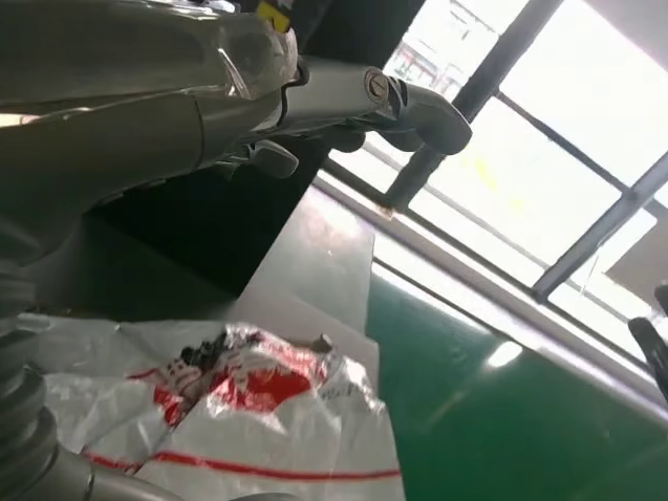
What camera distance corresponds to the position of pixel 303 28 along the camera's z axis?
267mm

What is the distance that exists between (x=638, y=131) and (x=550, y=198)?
558 mm

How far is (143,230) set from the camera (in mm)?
341

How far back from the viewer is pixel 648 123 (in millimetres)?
2325

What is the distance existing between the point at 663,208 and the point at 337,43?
2898 millimetres

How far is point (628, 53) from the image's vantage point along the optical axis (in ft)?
7.078

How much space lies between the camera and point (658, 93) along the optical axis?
2.248 metres

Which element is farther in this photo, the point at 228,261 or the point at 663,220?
the point at 663,220

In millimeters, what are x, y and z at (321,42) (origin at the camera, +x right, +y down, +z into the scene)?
(-7, -125, 269)

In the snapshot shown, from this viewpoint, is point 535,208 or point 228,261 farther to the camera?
point 535,208

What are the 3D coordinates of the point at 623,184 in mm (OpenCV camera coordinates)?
(1670, -378, 2527)

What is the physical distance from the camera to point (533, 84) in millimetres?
2266

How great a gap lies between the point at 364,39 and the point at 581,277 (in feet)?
9.720

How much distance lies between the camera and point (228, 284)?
0.353 meters

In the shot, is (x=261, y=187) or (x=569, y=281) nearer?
(x=261, y=187)

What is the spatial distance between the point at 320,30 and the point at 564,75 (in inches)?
95.02

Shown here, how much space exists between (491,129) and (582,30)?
2.007 feet

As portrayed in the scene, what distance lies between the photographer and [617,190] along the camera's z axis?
255.2 cm

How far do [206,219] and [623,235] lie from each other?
114.59 inches

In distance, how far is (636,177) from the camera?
8.176 feet

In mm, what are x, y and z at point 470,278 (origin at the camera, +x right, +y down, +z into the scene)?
(850, 173, 2785)
